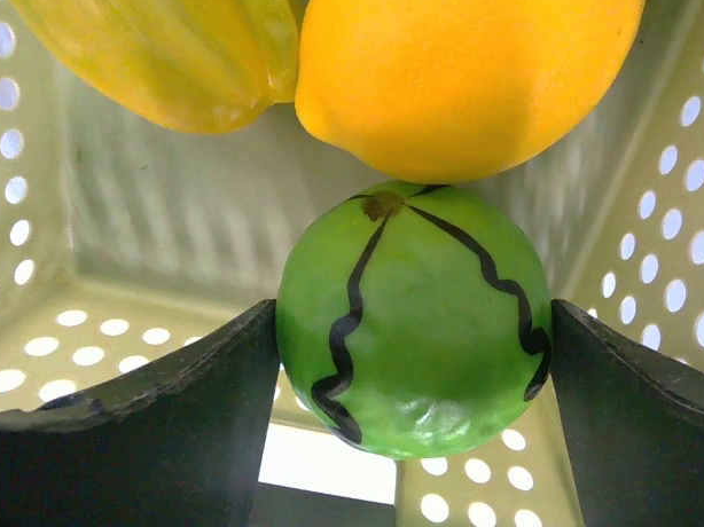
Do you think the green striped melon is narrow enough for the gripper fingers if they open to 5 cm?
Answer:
no
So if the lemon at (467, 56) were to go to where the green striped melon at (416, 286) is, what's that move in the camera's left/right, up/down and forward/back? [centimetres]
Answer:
left by 1.0 cm, down by 4.8 cm, forward by 0.9 cm
